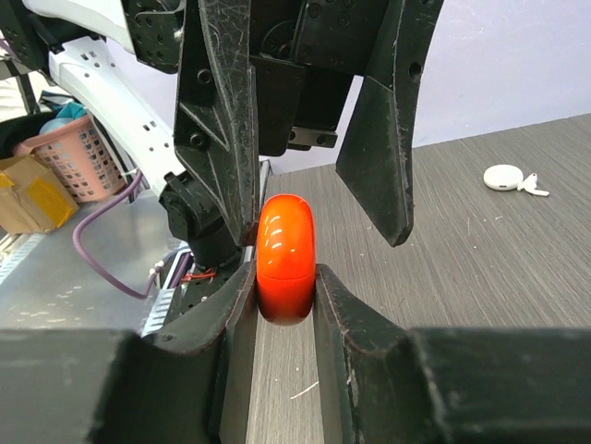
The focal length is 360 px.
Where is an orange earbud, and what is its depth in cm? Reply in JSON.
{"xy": [286, 245], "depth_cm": 11.8}
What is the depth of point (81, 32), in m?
0.410
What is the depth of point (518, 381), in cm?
3.1
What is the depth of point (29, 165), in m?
0.696
